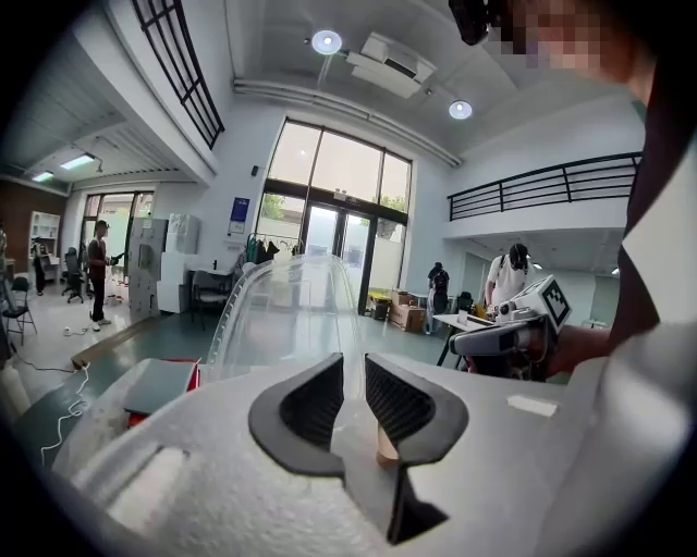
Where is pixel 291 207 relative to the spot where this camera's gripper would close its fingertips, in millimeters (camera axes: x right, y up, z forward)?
(-1289, 1455, 3102)

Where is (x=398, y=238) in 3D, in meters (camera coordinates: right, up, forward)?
(1.216, 0.925, 4.223)

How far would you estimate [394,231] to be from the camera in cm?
417.3

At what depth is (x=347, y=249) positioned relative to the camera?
3.780 m

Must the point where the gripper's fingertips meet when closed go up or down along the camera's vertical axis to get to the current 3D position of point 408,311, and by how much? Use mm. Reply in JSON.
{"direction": "down", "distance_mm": 761}

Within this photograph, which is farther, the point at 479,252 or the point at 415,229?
the point at 479,252

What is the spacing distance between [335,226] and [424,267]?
2515 mm

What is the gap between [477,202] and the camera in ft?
11.557

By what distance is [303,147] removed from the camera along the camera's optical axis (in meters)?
3.156

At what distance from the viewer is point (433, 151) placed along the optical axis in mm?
3682

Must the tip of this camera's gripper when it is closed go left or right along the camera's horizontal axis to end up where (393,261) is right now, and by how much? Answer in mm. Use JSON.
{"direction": "right", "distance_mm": 1083}

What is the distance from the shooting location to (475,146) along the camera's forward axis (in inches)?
129.95

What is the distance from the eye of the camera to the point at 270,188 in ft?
9.769

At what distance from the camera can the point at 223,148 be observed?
2.313 m

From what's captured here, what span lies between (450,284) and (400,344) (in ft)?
9.935

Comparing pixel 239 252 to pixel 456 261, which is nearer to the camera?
pixel 239 252

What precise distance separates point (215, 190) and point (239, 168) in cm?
64.3

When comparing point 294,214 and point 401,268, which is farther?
point 401,268

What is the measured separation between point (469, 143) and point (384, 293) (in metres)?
5.098

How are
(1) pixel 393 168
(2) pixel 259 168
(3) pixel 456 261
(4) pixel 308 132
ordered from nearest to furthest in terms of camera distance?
1. (2) pixel 259 168
2. (4) pixel 308 132
3. (1) pixel 393 168
4. (3) pixel 456 261

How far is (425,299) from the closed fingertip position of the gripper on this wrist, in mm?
3992

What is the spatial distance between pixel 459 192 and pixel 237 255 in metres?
5.774

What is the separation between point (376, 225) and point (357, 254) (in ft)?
2.816

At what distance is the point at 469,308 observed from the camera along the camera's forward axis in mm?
4580

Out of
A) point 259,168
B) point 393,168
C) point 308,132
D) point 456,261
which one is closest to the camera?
point 259,168

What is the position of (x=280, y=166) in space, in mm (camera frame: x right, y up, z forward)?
(-1550, 2311, 3027)

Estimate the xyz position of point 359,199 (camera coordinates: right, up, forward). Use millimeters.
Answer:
(185, 1765, 3715)
